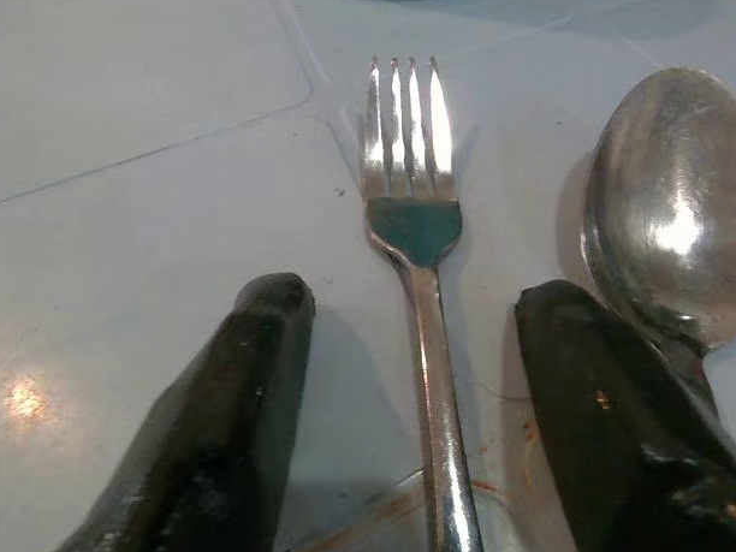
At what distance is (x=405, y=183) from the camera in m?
0.12

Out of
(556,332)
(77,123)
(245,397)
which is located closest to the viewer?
(245,397)

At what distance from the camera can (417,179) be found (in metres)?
0.12

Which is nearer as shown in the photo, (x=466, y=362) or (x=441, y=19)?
(x=466, y=362)

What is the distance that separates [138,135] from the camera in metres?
0.13

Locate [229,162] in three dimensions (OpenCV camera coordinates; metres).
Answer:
(-0.037, -0.030, 0.128)

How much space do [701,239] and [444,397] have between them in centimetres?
6.2

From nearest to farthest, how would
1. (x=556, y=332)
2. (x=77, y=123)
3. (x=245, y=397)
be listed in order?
1. (x=245, y=397)
2. (x=556, y=332)
3. (x=77, y=123)

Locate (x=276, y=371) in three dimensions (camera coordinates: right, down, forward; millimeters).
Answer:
(-14, 14, 73)

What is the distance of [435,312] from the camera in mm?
102

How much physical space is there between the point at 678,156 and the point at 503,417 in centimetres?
6.9

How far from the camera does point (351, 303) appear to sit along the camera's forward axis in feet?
0.35

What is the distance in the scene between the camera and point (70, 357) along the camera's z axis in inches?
4.01

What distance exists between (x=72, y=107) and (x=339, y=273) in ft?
0.31

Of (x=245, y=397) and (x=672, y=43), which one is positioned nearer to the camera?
(x=245, y=397)

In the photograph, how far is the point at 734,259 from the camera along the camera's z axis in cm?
9.7

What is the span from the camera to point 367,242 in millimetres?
116

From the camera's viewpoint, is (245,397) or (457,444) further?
(457,444)

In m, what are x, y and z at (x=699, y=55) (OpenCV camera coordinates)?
(0.102, -0.068, 0.148)

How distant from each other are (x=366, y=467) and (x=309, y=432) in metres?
0.01

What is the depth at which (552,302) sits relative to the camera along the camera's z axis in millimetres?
92

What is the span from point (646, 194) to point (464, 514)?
76 mm

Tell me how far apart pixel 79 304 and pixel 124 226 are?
22mm
